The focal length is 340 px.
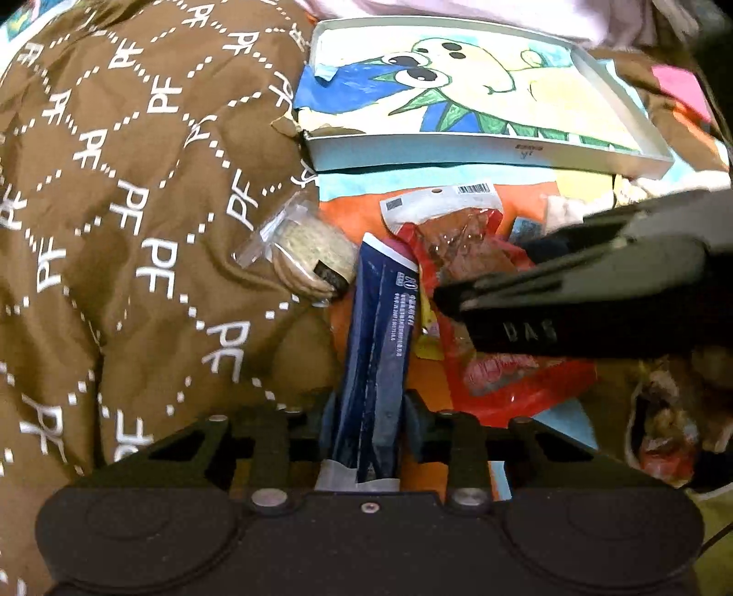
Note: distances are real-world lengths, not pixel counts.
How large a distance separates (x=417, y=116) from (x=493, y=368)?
0.230 m

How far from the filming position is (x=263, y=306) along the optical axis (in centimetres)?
17.2

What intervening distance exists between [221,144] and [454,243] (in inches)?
6.14

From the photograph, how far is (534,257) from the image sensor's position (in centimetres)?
18.1

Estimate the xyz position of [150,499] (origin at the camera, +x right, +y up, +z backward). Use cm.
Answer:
(-4.4, -3.6, -5.0)

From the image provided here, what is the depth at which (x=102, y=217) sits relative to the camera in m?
0.161

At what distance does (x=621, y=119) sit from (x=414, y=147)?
0.939 feet

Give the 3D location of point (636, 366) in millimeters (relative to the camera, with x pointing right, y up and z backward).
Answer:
(177, -33, -176)

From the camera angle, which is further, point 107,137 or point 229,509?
point 107,137

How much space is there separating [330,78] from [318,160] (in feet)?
0.374

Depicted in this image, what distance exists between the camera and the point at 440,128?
10.21 inches

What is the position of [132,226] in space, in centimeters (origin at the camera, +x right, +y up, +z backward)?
(-15.5, 5.9, -17.8)

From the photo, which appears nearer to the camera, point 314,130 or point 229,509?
point 229,509

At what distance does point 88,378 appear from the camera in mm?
129

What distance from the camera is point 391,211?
225 mm

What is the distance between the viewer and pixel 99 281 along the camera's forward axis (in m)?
0.153

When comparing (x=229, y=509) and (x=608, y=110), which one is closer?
(x=229, y=509)

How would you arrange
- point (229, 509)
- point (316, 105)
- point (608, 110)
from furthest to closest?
1. point (608, 110)
2. point (316, 105)
3. point (229, 509)

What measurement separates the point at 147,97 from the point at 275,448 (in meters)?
0.272

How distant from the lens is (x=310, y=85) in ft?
0.781

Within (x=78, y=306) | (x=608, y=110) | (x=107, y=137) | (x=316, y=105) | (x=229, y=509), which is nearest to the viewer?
(x=229, y=509)

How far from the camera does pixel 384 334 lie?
0.167 metres

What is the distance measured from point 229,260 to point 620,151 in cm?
32.1
